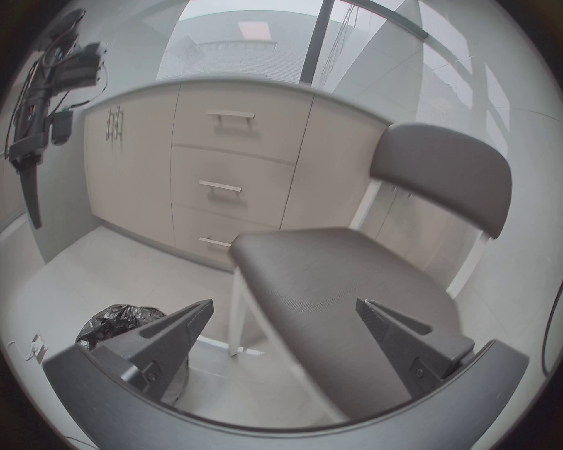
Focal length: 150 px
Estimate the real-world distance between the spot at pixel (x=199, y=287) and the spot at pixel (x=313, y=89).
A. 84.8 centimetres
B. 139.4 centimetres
A. 84.8 centimetres
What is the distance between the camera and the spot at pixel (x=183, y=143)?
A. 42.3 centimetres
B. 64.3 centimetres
A. 42.3 centimetres
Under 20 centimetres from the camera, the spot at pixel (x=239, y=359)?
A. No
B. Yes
A. No
